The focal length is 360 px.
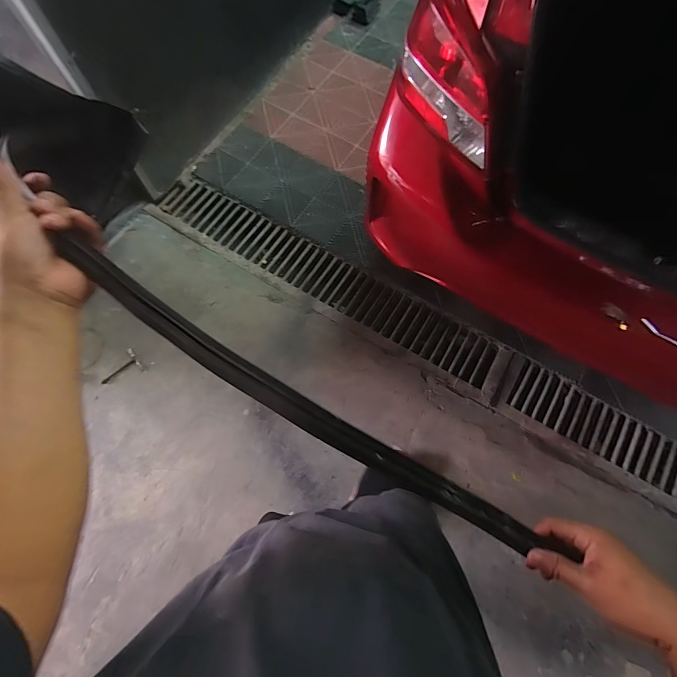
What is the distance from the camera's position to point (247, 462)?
1285 mm

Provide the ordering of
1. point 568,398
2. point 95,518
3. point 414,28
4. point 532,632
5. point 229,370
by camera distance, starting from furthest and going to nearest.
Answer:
point 568,398 > point 95,518 > point 532,632 > point 414,28 > point 229,370

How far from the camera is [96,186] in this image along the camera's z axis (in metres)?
1.331

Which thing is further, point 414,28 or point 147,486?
point 147,486

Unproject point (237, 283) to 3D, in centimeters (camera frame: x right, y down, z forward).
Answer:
(-45.4, -24.7, 161.1)

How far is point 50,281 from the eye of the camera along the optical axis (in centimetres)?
32.3

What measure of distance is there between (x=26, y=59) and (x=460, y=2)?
4.528 feet

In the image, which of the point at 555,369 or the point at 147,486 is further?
the point at 555,369

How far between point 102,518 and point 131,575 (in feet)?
0.738

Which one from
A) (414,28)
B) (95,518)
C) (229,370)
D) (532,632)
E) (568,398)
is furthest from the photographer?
(568,398)

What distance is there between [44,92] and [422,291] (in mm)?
1444

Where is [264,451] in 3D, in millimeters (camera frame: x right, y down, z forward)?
(-269, 409, 1289)

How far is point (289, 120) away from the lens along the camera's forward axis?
1.987m

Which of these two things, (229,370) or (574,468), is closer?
(229,370)

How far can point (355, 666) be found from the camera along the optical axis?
0.238 meters

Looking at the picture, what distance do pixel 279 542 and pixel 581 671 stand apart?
1463 mm

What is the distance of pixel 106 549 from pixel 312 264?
4.529ft

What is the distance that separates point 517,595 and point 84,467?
56.37 inches

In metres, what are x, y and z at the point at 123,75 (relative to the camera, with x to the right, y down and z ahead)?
(-0.831, -1.015, 1.379)

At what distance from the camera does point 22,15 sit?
107.7 centimetres

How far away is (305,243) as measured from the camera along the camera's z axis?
1.723 meters

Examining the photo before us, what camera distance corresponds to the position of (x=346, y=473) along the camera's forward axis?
1313 mm

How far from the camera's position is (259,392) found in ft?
1.153
